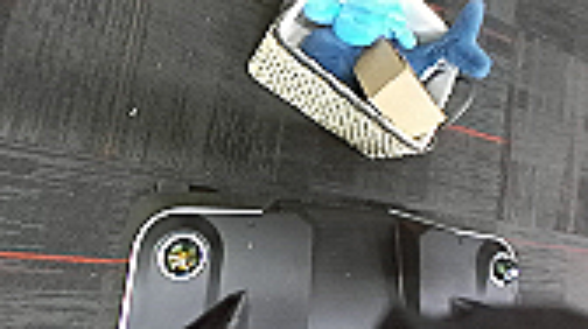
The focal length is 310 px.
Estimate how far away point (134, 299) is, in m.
0.354
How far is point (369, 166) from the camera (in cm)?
80.1
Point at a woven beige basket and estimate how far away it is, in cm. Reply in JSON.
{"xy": [292, 75], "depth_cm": 60.4}
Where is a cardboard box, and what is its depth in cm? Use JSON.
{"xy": [397, 92], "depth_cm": 56.8}
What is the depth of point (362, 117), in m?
0.620
